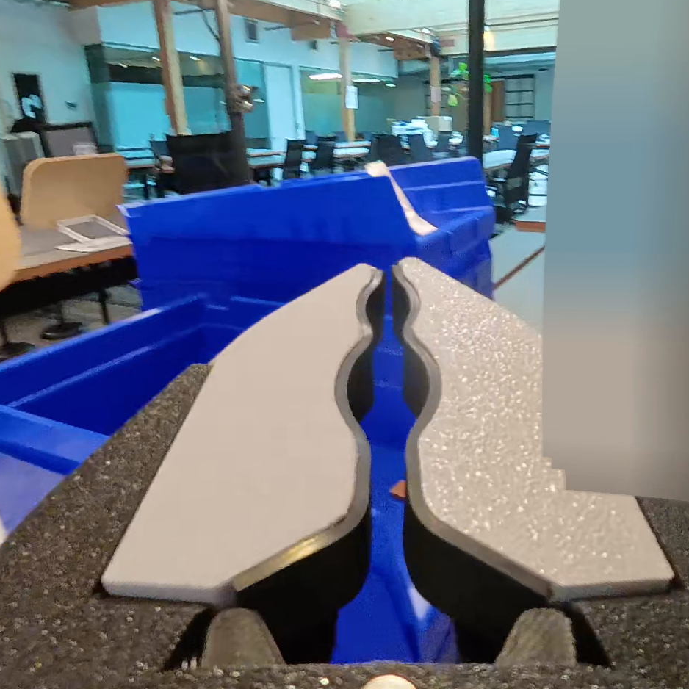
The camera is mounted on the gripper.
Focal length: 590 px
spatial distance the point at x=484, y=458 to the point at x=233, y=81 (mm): 821
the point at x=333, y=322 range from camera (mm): 106
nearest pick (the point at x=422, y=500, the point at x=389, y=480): point at x=422, y=500
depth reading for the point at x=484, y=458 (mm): 78
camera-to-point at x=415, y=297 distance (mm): 111
